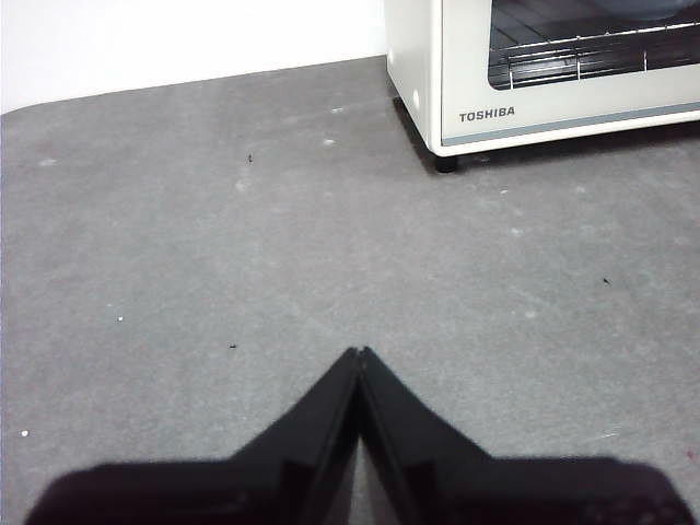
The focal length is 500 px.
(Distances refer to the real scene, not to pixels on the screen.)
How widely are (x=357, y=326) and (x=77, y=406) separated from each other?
0.149 m

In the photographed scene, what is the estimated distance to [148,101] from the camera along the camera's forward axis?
0.624 meters

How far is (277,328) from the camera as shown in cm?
28.5

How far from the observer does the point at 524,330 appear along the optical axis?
0.869 feet

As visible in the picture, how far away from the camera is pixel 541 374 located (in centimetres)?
24.2

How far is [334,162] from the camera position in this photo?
44.7 cm

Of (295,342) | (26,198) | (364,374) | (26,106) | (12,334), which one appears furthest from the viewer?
(26,106)

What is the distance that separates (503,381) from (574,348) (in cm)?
4.4

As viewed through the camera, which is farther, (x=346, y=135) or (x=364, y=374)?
(x=346, y=135)

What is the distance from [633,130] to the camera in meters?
0.436

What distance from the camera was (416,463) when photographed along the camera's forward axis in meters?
0.072

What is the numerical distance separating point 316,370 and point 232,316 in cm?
7.1

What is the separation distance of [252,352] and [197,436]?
0.175ft

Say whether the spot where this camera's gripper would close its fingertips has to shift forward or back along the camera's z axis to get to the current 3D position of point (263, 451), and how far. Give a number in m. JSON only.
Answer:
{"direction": "back", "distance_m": 0.042}

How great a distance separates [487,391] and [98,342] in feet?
0.715

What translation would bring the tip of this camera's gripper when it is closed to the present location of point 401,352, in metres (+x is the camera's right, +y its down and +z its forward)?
(0.022, 0.018, 0.138)

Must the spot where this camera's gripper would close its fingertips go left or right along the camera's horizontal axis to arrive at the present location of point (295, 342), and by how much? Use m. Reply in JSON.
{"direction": "left", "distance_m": 0.035}

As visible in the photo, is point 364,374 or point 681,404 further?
point 681,404

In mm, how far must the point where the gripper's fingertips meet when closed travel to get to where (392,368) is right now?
134

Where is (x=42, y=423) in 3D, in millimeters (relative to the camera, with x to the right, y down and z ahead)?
(-157, 80, 247)

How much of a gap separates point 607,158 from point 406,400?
1.241 feet

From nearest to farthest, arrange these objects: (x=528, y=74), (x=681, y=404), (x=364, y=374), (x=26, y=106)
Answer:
(x=364, y=374) → (x=681, y=404) → (x=528, y=74) → (x=26, y=106)

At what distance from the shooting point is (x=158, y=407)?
0.816ft

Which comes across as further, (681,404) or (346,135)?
(346,135)

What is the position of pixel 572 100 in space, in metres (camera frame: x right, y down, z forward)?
(0.157, -0.119, 0.365)

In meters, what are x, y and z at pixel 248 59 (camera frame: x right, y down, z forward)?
(-0.146, -0.273, 0.667)

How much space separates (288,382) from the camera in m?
0.253
